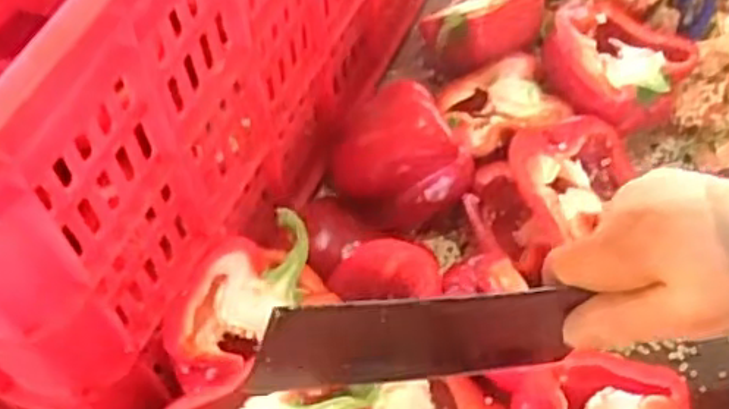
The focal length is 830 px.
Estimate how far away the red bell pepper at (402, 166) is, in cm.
59.8
